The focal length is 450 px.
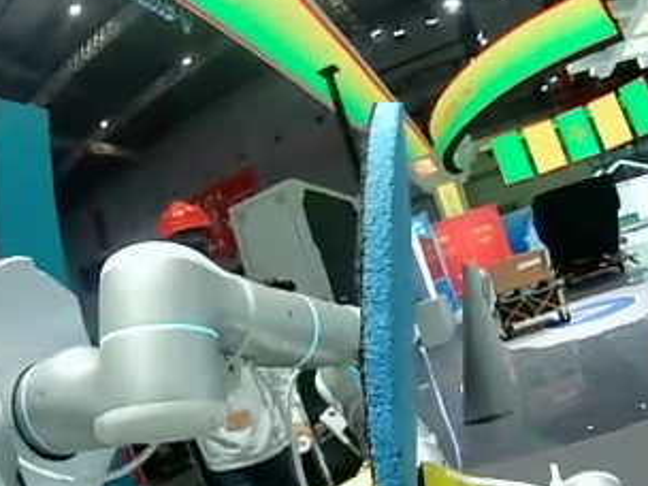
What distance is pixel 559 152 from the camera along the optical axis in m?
6.912

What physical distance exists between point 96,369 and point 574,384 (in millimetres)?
3782

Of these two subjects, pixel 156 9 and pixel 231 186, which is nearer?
pixel 156 9

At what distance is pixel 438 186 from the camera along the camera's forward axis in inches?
322.20

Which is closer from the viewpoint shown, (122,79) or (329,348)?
(329,348)

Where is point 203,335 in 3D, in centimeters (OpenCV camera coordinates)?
(-11.5, 8.4, 41.0)

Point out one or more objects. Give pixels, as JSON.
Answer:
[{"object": "insole", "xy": [391, 452]}]

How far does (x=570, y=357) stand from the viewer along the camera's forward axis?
3.966m

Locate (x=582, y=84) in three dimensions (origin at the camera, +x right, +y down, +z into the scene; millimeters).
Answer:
(4522, -3075, 6904)

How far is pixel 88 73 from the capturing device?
237.10 inches

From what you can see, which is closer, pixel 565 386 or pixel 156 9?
pixel 565 386

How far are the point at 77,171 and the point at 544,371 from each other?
26.311 feet

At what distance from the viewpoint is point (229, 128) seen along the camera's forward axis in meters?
8.102

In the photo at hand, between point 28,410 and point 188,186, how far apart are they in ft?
26.155

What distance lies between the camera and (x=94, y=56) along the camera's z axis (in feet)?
18.996

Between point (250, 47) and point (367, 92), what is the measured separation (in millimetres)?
2330

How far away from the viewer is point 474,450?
2831 mm

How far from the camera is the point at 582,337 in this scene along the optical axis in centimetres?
437.3
